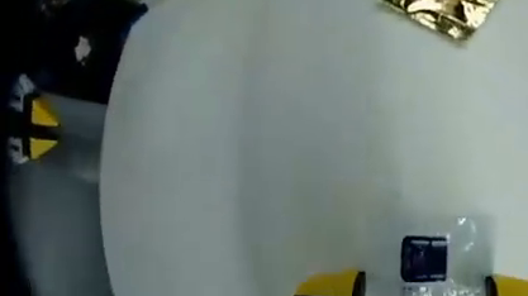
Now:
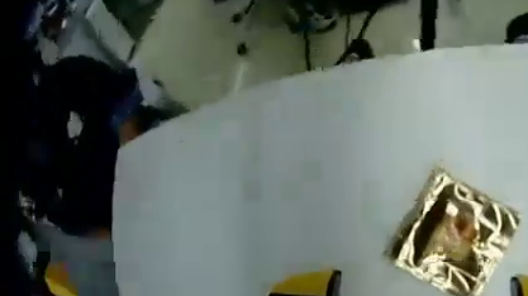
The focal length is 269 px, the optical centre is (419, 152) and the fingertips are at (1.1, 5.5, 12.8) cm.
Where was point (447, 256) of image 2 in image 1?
[437, 6]
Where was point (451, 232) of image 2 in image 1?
out of view
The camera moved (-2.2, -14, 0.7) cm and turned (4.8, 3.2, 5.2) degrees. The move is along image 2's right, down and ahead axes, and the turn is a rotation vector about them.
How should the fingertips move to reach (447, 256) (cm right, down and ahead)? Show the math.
In image 1: (437, 6)
Lens distortion: too large to triangulate
Depth by eye ≈ 14.7 cm
Right of the camera ≈ 1.6 cm
Down from the camera ≈ 6.0 cm
From the fingertips = (right, down, depth) - fingertips = (1.6, 6.0, 14.7) - (1.1, 5.5, 12.8) = (0.5, 0.5, 1.9) cm
Would closing now pinch that exact spot? no
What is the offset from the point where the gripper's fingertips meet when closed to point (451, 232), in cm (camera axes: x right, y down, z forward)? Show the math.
In image 1: out of view, so can't triangulate
Depth by eye ≈ 15.1 cm
Right of the camera = (x - centre x) × depth / focal length = (451 - 419) × 15.1 / 269 = 1.8 cm
Down from the camera = (y - centre y) × depth / focal length = (232 - 152) × 15.1 / 269 = 4.5 cm
From the fingertips = (right, down, depth) - fingertips = (1.8, 4.5, 15.1) - (1.1, 5.5, 12.8) = (0.7, -1.0, 2.3) cm
Would closing now pinch that exact spot? no
